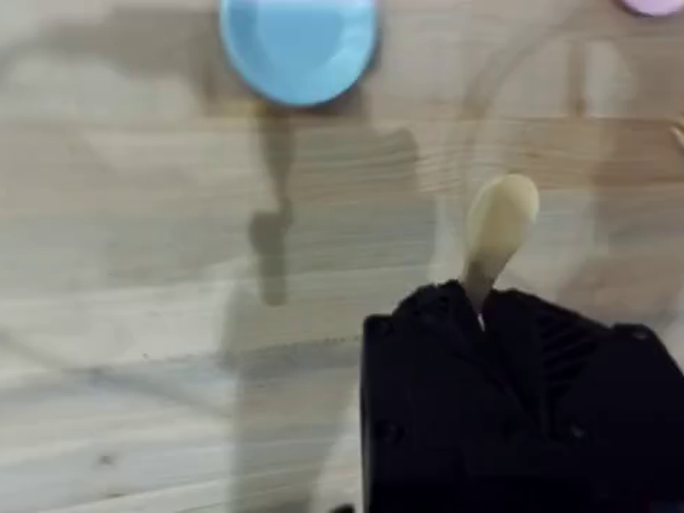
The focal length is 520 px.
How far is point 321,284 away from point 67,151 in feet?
0.51

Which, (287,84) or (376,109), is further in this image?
(376,109)

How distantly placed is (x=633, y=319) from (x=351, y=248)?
0.24 meters

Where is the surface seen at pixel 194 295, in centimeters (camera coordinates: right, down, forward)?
(-8.6, 2.3, 30.6)

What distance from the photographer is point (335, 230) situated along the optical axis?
0.32m

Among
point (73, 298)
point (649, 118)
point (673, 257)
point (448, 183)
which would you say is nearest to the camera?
point (73, 298)

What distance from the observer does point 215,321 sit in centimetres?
31.4

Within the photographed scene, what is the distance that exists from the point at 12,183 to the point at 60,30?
79 millimetres

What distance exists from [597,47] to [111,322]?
33.7 cm

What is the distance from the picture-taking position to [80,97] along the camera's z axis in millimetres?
262

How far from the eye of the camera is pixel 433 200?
12.82 inches

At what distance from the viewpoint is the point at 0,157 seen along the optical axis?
26.2 centimetres

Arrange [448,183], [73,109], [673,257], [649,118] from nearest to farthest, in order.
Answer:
[73,109] < [448,183] < [649,118] < [673,257]

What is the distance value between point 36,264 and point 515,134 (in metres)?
0.29

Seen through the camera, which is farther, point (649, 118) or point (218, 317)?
point (649, 118)

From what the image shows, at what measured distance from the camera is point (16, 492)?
1.031 ft

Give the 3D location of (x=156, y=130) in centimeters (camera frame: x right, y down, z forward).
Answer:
(-9.7, -6.6, 27.5)

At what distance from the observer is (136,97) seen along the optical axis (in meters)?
0.27

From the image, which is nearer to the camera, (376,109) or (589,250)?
(376,109)

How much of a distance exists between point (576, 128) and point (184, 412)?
309 millimetres

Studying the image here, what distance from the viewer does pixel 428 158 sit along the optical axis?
31.6cm

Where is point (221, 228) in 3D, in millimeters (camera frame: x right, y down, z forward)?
(-69, -16, 298)

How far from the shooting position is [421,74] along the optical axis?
0.986 ft
